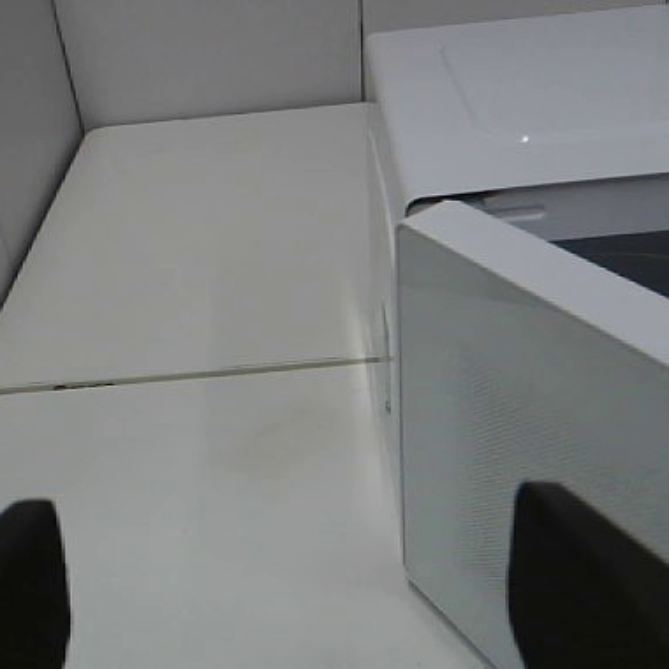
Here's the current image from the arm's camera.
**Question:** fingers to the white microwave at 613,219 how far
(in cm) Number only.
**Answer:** 32.6

